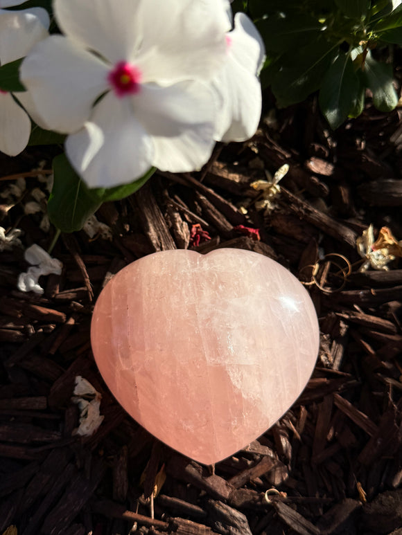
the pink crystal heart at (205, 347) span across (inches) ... 3
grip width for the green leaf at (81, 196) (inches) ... 1
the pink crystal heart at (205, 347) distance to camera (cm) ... 23
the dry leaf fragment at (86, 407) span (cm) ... 2
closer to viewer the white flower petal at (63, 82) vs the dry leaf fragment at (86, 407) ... white flower petal
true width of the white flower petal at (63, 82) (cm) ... 2
